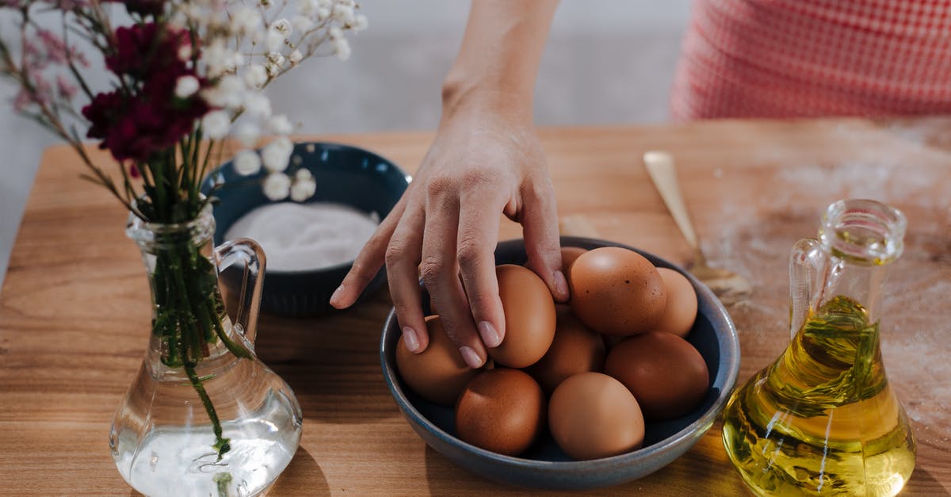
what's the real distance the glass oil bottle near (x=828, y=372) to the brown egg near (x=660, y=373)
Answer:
8.6 cm
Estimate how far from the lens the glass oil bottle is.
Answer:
61.1 cm
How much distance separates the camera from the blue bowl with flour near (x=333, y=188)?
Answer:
85.2 cm
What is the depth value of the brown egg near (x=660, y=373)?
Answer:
64.5 cm
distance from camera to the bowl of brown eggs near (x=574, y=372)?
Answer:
66.1 cm
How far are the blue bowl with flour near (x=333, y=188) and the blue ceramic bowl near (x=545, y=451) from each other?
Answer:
28.7 cm
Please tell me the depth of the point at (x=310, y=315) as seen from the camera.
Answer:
77.3 cm
